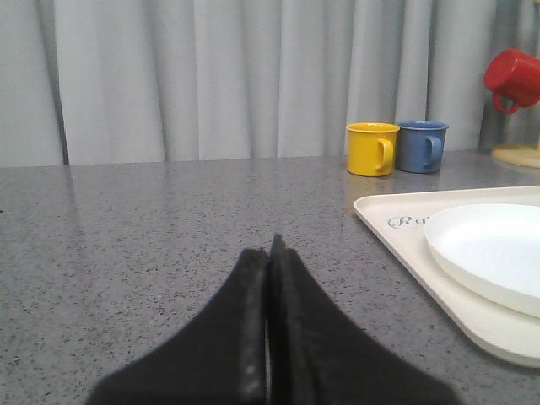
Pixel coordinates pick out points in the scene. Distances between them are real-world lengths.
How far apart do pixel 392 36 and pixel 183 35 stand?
34.2 cm

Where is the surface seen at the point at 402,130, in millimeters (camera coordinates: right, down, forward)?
(192, -78, 608)

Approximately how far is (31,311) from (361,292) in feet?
0.770

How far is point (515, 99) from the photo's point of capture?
0.653 meters

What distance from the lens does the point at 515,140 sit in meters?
0.777

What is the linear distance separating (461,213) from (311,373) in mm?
389

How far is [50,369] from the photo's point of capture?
23.7 centimetres

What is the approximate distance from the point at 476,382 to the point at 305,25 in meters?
0.564

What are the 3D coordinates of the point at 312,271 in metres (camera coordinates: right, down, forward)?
(0.034, 0.071, 0.337)

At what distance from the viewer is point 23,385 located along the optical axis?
22.5 cm

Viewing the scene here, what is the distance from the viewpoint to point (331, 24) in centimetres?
67.3

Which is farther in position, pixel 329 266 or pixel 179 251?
pixel 179 251

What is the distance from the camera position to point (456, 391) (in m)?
0.218

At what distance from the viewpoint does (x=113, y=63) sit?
63.4cm

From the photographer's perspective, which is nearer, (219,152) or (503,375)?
(503,375)

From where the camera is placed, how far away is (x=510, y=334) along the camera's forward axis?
0.258 m

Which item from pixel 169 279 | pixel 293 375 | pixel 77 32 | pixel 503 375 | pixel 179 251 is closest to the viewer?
pixel 293 375

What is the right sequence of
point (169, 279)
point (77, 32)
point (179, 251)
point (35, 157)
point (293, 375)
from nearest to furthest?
point (293, 375)
point (169, 279)
point (179, 251)
point (77, 32)
point (35, 157)

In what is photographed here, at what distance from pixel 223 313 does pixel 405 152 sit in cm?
57.4

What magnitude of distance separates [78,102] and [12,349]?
475 millimetres

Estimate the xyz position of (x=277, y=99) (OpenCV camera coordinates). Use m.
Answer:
(0.011, -0.142, 0.700)

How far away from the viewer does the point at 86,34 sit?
61.6 centimetres

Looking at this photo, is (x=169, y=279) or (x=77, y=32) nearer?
(x=169, y=279)
